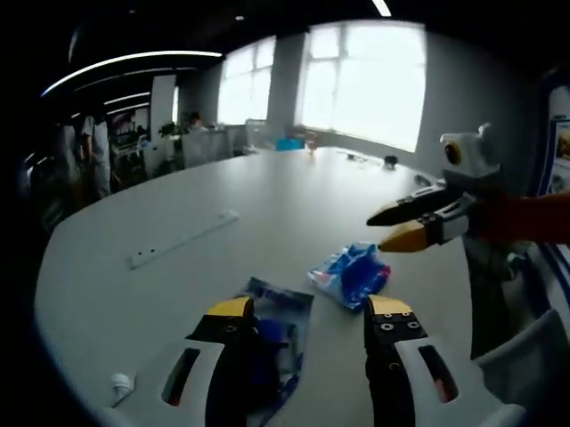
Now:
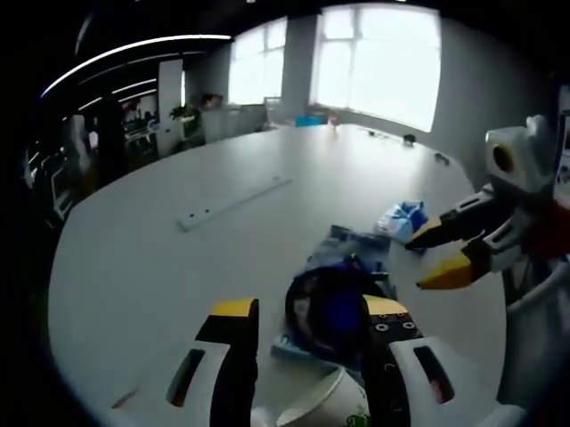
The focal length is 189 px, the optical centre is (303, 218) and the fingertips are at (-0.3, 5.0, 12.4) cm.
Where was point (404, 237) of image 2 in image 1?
[335, 293]
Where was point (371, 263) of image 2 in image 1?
[282, 326]
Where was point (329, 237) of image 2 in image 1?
[245, 290]
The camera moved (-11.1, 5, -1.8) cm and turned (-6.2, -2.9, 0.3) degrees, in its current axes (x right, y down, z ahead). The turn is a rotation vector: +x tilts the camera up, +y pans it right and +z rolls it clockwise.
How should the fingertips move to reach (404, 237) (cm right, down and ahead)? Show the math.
Same point in image 1: (335, 293)
Lens distortion: too large to triangulate
Estimated depth ≈ 29.1 cm
Right of the camera ≈ 17.3 cm
Down from the camera ≈ 3.3 cm
From the fingertips = (right, down, depth) − fingertips = (17.3, 3.3, 29.1) − (-0.3, 5.0, 12.4) = (17.6, -1.7, 16.7) cm
Between the fingers? no
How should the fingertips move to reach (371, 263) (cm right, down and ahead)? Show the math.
Same point in image 1: (282, 326)
Lens distortion: too large to triangulate
Estimated depth ≈ 25.2 cm
Right of the camera ≈ 9.7 cm
Down from the camera ≈ 6.4 cm
From the fingertips = (right, down, depth) − fingertips = (9.7, 6.4, 25.2) − (-0.3, 5.0, 12.4) = (10.0, 1.4, 12.8) cm
Between the fingers? no
